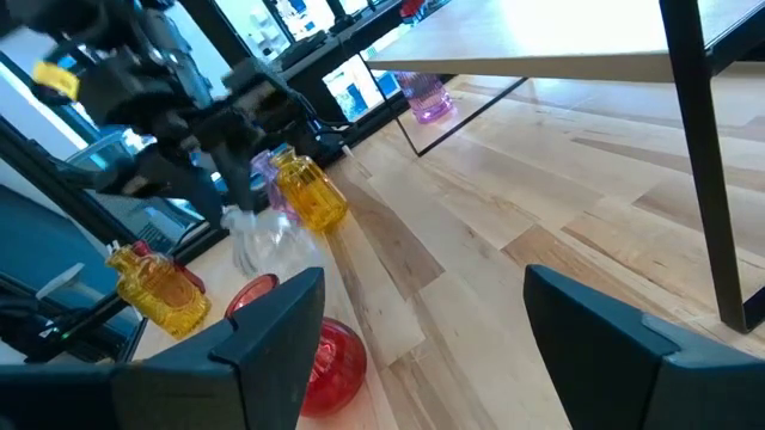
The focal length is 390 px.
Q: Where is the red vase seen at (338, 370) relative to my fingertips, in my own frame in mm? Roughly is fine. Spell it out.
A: left: forty-seven millimetres; down: one hundred thirty-eight millimetres; forward: one hundred sixteen millimetres
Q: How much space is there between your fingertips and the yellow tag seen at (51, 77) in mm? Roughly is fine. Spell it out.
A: three hundred twenty-seven millimetres
